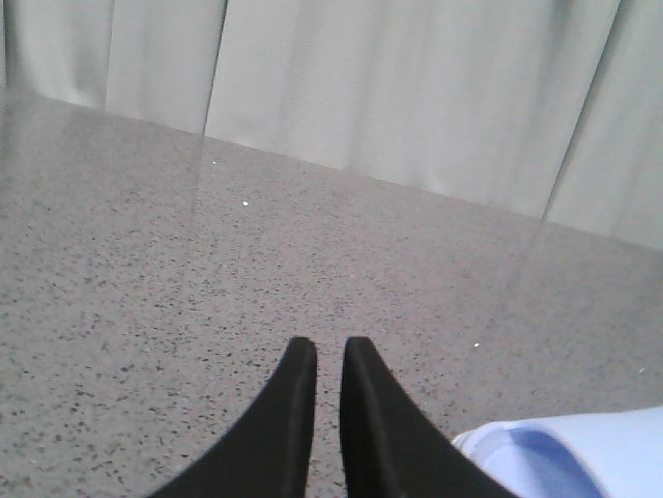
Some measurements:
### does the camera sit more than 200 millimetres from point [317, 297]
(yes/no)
yes

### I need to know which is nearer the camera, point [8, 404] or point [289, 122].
Point [8, 404] is nearer.

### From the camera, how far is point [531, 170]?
Maybe 633 millimetres.

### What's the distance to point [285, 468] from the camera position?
Maybe 66 millimetres.

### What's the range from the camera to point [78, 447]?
I'd say 187 millimetres.

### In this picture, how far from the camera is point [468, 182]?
Depth: 637 millimetres.

